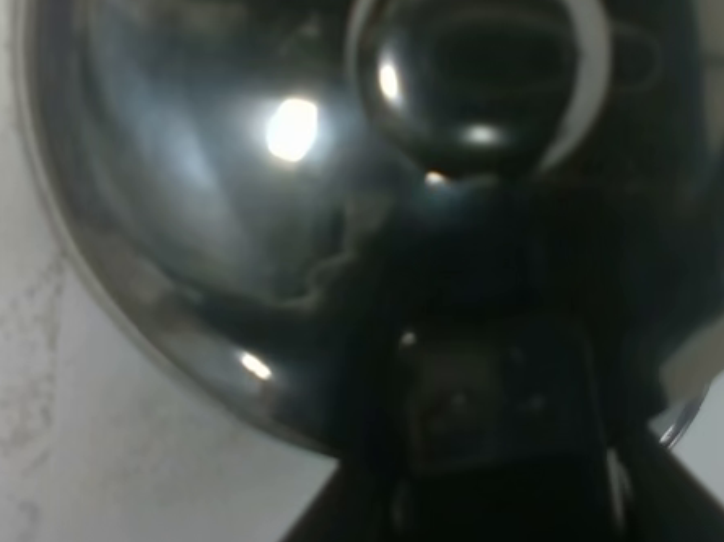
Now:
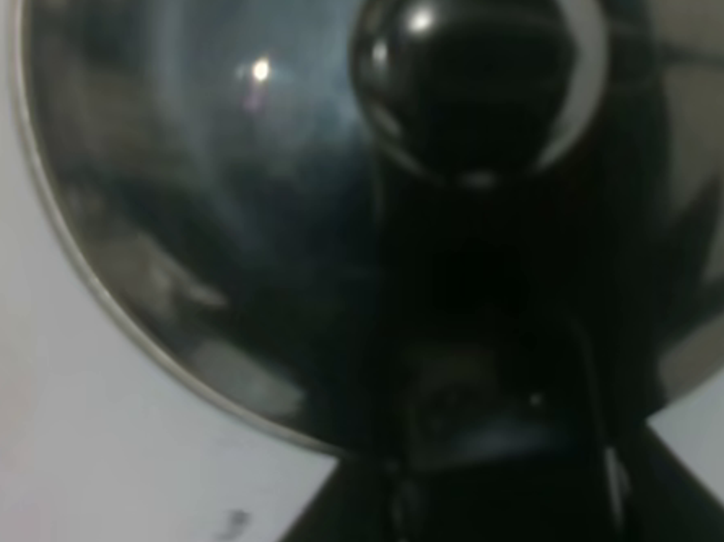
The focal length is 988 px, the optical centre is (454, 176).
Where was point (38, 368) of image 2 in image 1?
out of view
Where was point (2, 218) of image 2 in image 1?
[269, 502]
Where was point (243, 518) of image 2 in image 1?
out of view
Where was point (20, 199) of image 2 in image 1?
[286, 488]
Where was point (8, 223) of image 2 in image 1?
[272, 505]
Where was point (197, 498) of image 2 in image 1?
out of view
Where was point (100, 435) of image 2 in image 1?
out of view
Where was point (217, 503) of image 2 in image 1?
out of view
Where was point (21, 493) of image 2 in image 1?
out of view
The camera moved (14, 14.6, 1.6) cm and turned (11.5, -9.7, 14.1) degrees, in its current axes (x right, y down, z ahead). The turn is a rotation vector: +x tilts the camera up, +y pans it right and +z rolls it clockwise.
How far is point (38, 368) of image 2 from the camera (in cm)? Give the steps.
Match in image 1: out of view, so can't triangulate
Estimated depth ~ 26.6 cm
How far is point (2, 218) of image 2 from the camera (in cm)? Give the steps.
Match in image 1: (269, 502)
Lens distortion: small
With the camera's turn undone = (269, 502) rotated by (-11.5, 9.7, -14.1) degrees = (545, 753)
Shift in x = 545 - 2 = 543 px
Pixels from centre = 545 - 454 = 91 px
Depth = (focal length * move right - pixels from centre * move ahead) / shift = (988 * 14 - 91 * 1.6) / 543 = (13832 - 145.6) / 543 = 13686.4 / 543 = 25.2 cm
